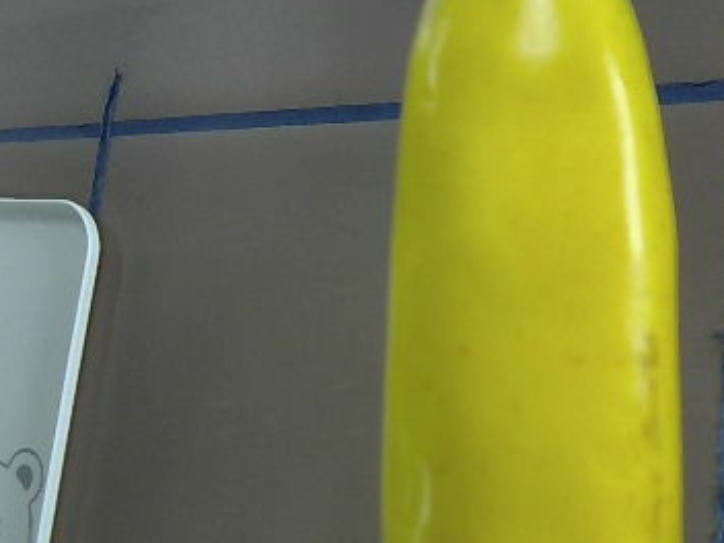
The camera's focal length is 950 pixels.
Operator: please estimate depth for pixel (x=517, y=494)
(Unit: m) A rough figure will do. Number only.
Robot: 0.11
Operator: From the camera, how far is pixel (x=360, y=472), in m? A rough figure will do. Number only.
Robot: 0.48
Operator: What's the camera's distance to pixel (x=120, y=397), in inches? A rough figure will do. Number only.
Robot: 23
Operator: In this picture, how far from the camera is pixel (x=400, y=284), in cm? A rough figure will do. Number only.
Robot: 13
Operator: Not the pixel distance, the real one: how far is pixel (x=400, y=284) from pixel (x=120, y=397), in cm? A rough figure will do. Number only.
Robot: 48
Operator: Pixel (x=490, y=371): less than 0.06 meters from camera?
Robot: no
